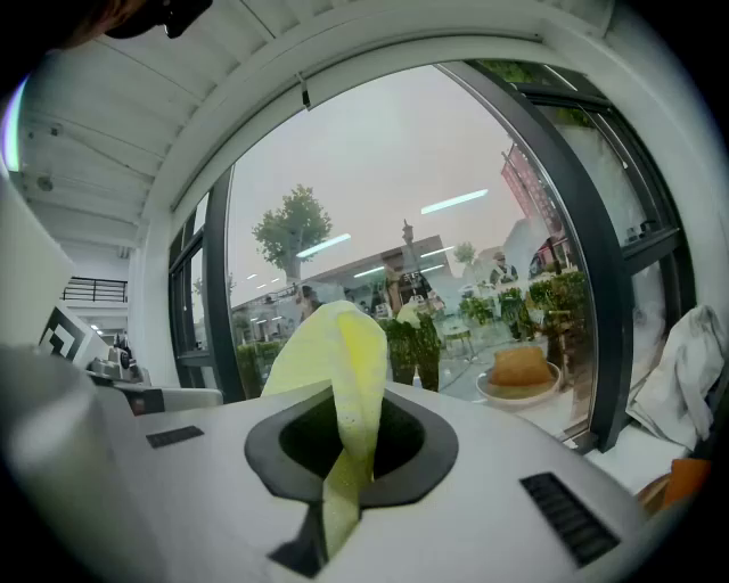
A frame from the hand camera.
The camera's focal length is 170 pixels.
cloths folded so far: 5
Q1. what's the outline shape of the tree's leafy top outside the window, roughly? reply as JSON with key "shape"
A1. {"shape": "rounded"}

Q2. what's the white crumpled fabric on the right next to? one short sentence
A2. It's next to the dark-framed window.

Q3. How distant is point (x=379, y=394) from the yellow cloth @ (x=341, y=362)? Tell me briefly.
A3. A straight line from the yellow cloth @ (x=341, y=362) to point (x=379, y=394) would be 2.9 cm long.

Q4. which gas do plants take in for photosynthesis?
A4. carbon dioxide

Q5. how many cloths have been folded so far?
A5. 5 cloths

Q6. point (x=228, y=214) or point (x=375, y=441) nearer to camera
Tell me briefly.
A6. Between point (x=228, y=214) and point (x=375, y=441), the one that comes first in depth is point (x=375, y=441).

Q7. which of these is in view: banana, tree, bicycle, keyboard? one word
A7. tree

